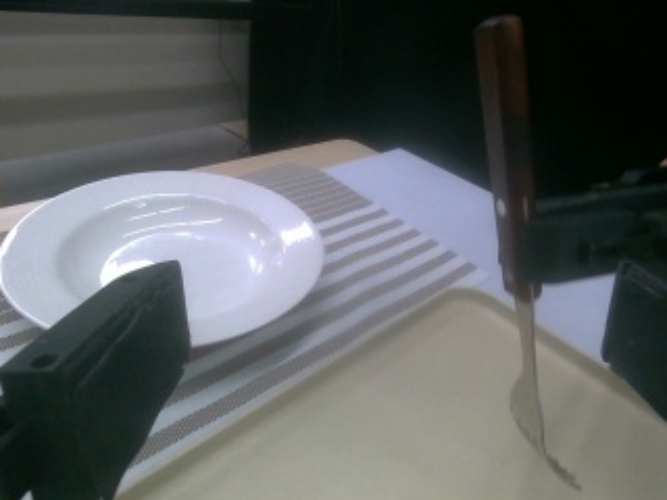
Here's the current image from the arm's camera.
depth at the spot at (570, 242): 15.2 cm
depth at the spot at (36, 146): 133.7 cm
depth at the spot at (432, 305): 34.7 cm
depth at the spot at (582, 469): 25.4 cm
